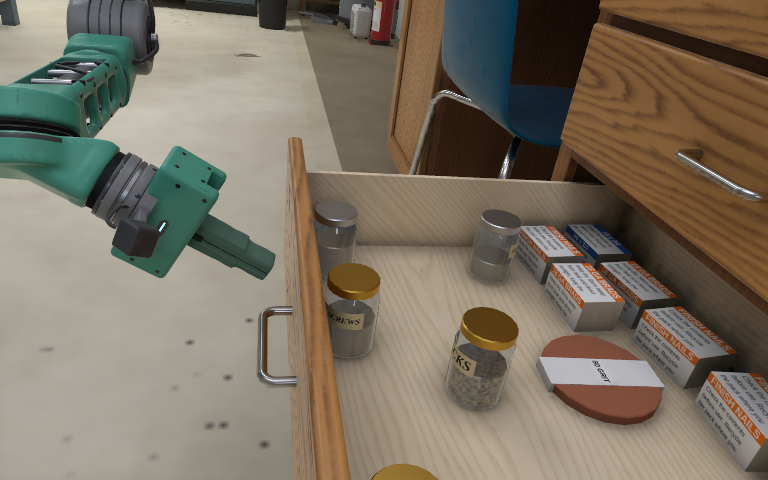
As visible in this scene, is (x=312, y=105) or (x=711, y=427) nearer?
(x=711, y=427)

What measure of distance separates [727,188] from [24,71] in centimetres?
289.0

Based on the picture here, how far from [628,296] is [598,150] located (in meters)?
0.186

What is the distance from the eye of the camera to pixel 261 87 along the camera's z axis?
275.1 cm

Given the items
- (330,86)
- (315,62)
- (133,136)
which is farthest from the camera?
(315,62)

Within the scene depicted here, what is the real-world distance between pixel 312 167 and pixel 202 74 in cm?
125.8

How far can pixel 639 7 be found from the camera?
2.037 ft

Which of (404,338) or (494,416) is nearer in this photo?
(494,416)

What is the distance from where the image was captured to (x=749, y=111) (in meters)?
0.477

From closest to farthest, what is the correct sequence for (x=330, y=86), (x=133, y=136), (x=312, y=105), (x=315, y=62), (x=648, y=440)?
(x=648, y=440), (x=133, y=136), (x=312, y=105), (x=330, y=86), (x=315, y=62)

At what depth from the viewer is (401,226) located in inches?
30.75

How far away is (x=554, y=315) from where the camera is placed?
69.2cm

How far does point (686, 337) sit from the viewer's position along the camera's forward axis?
23.91 inches

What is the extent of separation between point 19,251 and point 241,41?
2709 mm

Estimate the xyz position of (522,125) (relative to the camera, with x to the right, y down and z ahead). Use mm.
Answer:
(255, -211, 1015)

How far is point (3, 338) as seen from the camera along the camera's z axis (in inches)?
41.09

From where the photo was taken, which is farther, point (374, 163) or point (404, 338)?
point (374, 163)

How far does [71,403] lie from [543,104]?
106.7cm

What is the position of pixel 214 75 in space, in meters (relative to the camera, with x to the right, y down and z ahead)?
(-0.872, -0.846, 2.837)

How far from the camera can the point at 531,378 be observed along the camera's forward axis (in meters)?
0.585

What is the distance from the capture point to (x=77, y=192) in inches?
17.74

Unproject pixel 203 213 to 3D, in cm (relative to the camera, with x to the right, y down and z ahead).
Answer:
(-15.7, -2.3, 48.1)

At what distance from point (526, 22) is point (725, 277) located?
970mm
